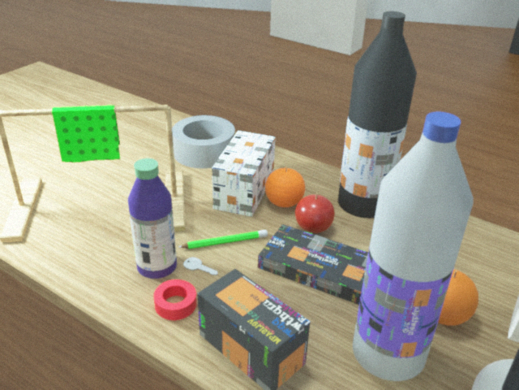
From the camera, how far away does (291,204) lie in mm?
888

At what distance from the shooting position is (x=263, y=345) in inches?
23.06

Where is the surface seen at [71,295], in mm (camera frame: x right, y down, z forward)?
(-249, 133, 737)

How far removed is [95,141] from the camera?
82.4cm

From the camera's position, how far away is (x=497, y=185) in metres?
2.316

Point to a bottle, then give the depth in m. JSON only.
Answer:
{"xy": [413, 253], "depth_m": 0.531}

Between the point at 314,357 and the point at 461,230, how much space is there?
0.802 ft

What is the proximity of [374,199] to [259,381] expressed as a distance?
1.200ft

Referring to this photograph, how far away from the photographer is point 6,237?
0.815 metres

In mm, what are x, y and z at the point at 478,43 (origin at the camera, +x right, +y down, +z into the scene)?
(1476, -1018, 3743)

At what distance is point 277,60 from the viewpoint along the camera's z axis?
3.406 m

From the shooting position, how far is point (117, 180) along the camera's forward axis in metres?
0.963

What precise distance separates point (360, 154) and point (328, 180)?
153mm

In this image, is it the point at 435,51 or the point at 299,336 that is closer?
the point at 299,336

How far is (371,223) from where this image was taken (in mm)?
881

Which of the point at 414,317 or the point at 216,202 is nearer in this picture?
the point at 414,317

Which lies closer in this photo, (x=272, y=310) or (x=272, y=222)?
(x=272, y=310)

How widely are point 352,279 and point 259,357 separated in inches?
7.68
